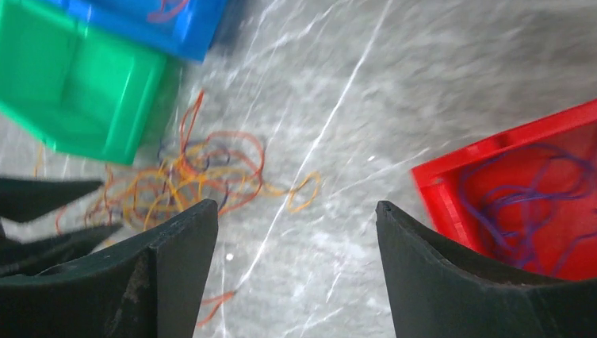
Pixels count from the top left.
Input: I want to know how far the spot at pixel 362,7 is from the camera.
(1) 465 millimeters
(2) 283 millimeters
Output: 2
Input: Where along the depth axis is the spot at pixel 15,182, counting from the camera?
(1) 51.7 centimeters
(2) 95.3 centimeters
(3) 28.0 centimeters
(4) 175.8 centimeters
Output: 3
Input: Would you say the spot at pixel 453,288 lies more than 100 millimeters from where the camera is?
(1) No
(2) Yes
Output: 1
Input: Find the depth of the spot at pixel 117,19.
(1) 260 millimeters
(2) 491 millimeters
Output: 1
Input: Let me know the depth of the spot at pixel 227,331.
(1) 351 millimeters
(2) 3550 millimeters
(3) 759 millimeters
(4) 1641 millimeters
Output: 1
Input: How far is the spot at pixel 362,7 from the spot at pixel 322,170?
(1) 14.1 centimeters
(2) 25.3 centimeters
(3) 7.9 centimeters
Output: 1
